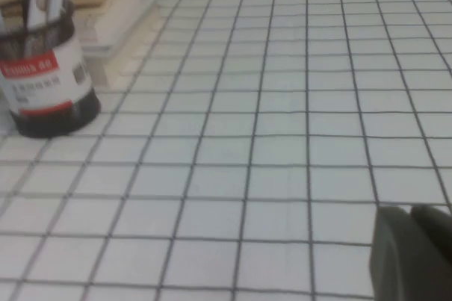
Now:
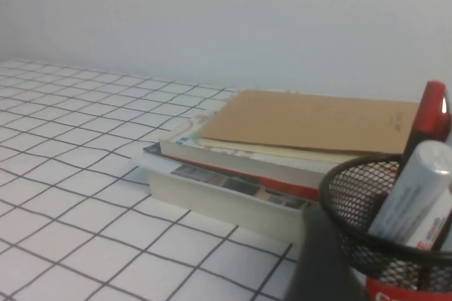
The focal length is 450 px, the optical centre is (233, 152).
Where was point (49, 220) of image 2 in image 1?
out of view
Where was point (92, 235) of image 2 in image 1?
out of view
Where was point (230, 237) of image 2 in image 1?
out of view
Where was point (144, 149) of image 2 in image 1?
out of view
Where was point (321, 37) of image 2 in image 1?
out of view
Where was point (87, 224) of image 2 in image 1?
out of view
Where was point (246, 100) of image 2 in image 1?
out of view
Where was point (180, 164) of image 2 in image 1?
out of view
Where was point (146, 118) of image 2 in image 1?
out of view
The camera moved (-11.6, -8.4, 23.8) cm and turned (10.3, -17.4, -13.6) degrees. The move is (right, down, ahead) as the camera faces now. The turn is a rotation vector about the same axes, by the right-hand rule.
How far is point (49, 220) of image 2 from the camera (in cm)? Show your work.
In image 1: out of view, so can't triangulate
Depth ≈ 39.2 cm
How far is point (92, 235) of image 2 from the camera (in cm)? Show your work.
In image 1: out of view, so can't triangulate
Depth ≈ 36.8 cm
